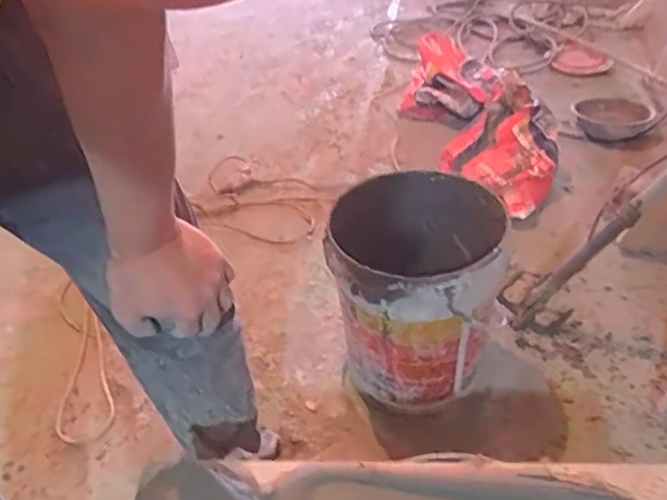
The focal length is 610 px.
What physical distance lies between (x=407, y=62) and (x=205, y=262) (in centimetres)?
168.7

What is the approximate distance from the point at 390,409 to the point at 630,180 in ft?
2.675

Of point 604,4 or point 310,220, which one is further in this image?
point 604,4

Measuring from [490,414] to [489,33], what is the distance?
5.392ft

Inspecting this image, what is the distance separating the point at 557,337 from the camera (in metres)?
1.201

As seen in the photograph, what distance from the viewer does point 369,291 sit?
2.987ft

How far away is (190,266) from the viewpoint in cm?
63.8

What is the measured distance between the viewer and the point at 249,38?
230.9 centimetres

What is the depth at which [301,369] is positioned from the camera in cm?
119.0

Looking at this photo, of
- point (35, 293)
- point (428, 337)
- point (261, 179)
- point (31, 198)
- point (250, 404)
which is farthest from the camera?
point (261, 179)

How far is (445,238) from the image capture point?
110.1cm

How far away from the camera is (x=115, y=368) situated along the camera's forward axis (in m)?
1.209

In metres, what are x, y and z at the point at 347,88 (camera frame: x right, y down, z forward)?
(0.053, -0.513, 2.035)

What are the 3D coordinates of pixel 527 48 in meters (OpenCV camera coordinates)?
(0.674, -0.688, 2.141)

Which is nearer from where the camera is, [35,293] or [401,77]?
[35,293]

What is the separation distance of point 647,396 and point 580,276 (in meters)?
0.350

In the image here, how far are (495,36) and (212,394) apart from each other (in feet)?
6.166

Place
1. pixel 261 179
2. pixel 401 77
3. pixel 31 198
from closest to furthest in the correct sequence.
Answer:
pixel 31 198 → pixel 261 179 → pixel 401 77

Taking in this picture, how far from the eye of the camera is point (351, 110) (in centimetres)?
192.3

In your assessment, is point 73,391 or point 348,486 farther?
point 73,391

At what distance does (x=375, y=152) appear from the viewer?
180.1cm

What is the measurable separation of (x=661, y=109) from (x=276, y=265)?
1.193 m

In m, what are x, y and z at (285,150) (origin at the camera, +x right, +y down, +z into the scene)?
(-0.133, -0.280, 1.804)
